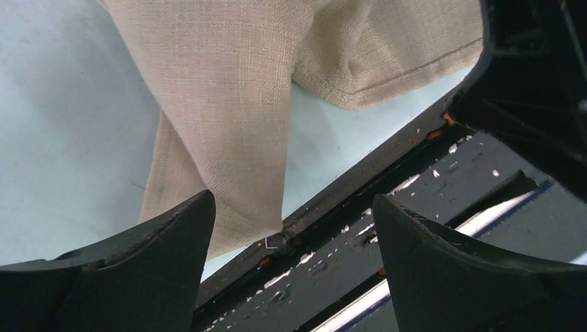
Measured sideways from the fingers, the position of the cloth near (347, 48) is 3.0 centimetres to the right.
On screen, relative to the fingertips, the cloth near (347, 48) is higher.
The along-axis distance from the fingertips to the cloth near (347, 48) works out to 6.8 centimetres.
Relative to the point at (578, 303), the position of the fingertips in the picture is higher.
